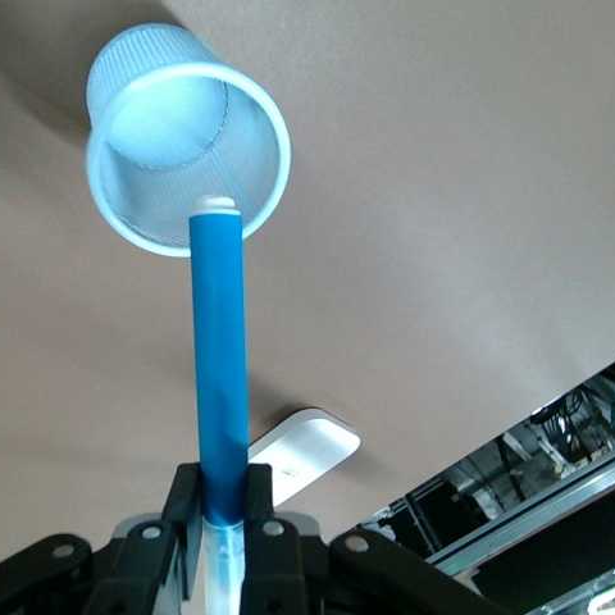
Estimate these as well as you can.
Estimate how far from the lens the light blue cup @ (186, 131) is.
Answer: Around 29.6 centimeters.
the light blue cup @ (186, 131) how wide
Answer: Best guess: 8.3 centimeters.
